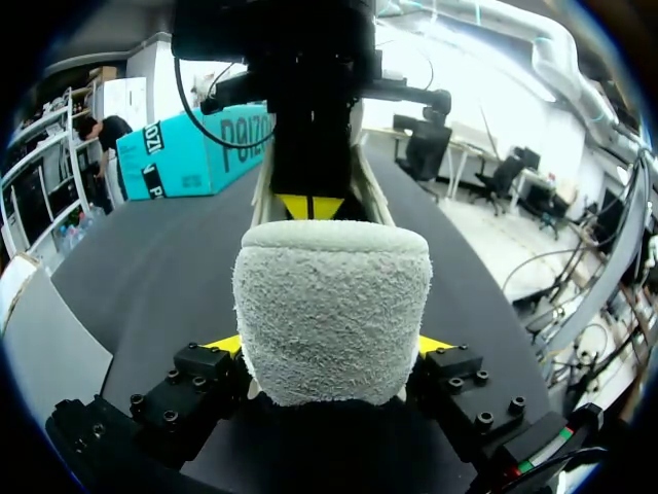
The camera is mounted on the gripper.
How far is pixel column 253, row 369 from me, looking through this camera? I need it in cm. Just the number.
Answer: 6.3
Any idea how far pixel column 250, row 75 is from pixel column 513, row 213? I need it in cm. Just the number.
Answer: 388.2
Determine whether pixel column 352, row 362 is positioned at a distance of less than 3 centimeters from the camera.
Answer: no
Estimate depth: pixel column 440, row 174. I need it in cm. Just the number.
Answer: 291.9
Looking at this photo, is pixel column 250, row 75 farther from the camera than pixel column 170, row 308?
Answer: no
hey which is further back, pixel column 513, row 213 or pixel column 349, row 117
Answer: pixel column 513, row 213
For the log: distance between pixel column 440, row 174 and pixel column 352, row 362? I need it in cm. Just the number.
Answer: 355.8
